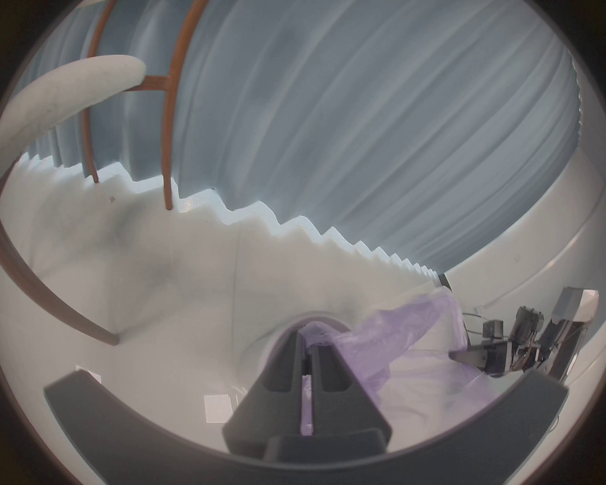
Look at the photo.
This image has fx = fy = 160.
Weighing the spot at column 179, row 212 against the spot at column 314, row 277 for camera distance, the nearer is the spot at column 179, row 212.
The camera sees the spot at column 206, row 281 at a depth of 0.408 meters.
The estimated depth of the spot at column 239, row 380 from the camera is 0.311 meters.
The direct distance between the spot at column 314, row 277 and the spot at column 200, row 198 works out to 0.532 meters.
